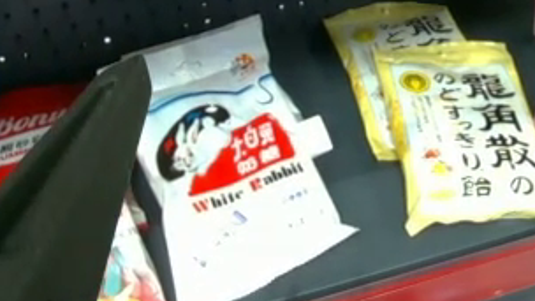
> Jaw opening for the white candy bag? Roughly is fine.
about 116 millimeters
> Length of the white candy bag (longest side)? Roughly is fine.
about 209 millimeters
